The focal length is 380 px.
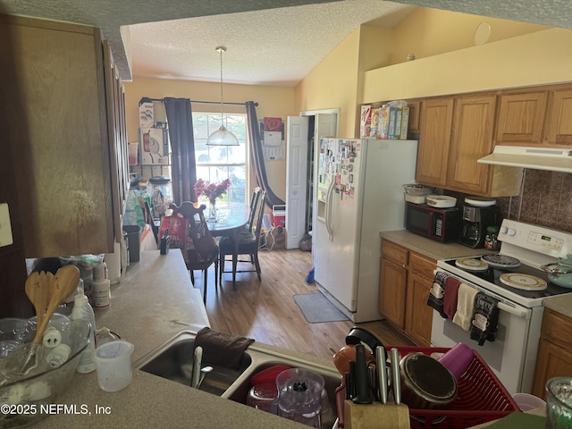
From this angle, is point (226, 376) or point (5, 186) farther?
point (226, 376)

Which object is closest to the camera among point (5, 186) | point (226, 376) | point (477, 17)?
point (5, 186)

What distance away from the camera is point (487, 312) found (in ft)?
7.34

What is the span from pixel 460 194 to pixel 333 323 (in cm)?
162

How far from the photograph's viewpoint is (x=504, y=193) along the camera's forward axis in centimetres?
273

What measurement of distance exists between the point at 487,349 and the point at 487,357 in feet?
0.17

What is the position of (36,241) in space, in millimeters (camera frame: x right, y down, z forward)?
(-772, 84, 1188)

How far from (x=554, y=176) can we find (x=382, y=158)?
1252 mm

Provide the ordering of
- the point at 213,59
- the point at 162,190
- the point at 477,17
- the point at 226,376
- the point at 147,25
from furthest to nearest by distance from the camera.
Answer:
the point at 162,190 > the point at 213,59 > the point at 147,25 > the point at 477,17 > the point at 226,376

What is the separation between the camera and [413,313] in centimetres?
312

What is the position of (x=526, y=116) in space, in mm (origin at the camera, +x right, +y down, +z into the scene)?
(1489, -605, 2375)

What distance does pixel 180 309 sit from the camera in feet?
6.09

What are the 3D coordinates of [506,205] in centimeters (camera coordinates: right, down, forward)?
(166, -7, 290)

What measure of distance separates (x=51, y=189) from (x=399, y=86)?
3.14 m

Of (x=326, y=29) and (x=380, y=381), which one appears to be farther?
(x=326, y=29)

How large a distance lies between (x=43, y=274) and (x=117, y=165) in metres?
0.56

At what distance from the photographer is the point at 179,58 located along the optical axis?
4582 mm

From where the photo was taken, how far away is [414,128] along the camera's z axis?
3.43 m

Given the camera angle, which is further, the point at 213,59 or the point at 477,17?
the point at 213,59

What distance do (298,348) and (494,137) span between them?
2.16 m

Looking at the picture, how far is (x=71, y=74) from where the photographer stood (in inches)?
44.6

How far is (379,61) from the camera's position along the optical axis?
160 inches

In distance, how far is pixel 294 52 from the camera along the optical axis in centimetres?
457
